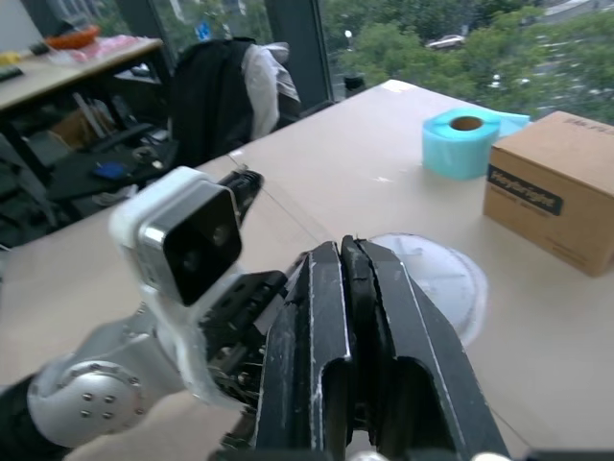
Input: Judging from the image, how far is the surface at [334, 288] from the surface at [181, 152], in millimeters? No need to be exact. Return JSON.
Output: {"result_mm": 1099}
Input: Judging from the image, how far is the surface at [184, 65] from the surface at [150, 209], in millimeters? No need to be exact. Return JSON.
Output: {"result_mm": 1039}
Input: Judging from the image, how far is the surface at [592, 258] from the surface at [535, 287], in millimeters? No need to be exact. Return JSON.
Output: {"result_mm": 50}
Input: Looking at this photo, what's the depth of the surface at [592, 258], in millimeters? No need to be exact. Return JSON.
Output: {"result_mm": 319}
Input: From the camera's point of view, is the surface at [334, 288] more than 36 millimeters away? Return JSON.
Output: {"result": true}
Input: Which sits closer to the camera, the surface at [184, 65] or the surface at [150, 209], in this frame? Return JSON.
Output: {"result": "surface at [150, 209]"}
